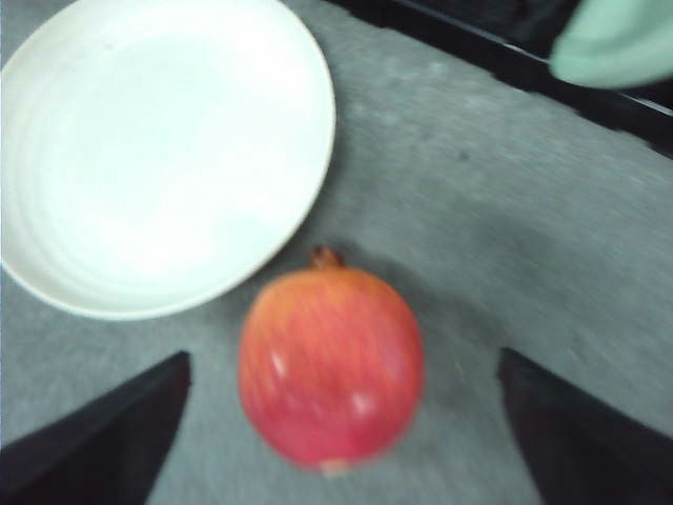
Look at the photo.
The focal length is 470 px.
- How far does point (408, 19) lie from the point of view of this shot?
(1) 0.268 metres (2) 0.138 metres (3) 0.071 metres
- 1
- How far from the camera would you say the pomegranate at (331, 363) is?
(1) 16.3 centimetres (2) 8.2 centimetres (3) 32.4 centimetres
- 1
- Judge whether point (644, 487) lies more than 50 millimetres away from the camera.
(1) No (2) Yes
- 2
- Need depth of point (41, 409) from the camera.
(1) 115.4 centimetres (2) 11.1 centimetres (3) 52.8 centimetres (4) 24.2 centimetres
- 4
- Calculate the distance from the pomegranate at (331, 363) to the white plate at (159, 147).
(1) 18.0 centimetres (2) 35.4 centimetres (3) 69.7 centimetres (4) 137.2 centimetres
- 1
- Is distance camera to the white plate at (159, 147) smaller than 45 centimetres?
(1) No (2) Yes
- 2
